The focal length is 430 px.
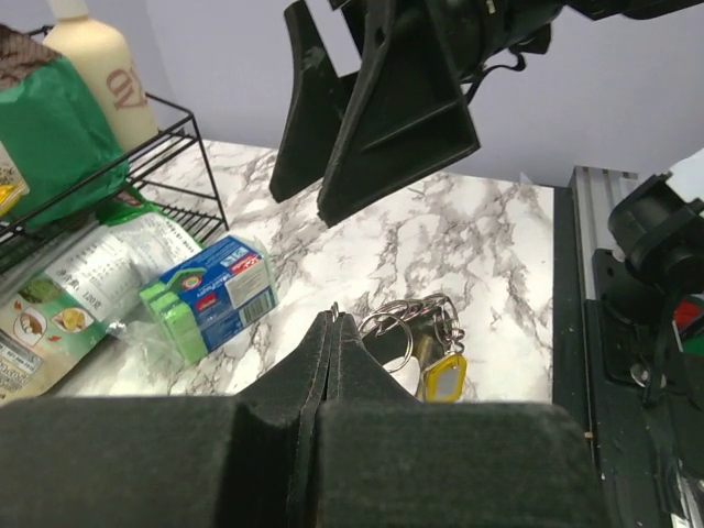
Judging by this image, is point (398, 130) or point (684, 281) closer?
point (398, 130)

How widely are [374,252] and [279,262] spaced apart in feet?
0.403

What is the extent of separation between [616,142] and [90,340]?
29.16 inches

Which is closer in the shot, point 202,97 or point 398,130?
point 398,130

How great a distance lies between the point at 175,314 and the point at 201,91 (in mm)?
579

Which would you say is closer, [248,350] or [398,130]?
[398,130]

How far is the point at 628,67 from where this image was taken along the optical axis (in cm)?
57.9

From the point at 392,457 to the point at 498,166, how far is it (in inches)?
29.96

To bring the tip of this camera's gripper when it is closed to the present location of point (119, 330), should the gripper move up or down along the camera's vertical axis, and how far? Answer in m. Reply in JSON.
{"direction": "down", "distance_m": 0.040}

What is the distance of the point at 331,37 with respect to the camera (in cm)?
67.4

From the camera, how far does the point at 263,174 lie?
0.720 m

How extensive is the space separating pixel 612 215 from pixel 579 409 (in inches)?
7.49

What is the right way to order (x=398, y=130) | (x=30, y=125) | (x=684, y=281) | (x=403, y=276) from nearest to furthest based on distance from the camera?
(x=398, y=130) → (x=30, y=125) → (x=684, y=281) → (x=403, y=276)

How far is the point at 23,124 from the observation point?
0.334m

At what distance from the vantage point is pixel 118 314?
42.1 centimetres

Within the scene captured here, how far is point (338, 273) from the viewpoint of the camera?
0.535 metres

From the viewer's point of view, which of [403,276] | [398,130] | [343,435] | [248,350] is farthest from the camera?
[403,276]

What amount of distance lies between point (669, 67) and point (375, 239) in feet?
1.482

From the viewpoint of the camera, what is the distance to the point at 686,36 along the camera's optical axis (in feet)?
1.776

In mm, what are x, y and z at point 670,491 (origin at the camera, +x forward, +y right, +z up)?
(339, 251, -176)

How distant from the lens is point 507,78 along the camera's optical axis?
0.634 metres

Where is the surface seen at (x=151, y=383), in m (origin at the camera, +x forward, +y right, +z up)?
(0.426, -0.203, -0.114)

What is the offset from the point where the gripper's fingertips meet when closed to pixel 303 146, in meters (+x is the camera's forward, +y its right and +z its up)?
(0.129, -0.027, 0.098)

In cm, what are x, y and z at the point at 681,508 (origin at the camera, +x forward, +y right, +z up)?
(32.9, 25.1, -18.4)

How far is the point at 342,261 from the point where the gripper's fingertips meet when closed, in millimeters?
405

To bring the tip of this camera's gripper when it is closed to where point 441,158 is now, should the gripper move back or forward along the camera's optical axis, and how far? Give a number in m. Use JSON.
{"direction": "forward", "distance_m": 0.054}

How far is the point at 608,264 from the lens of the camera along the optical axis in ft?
1.699
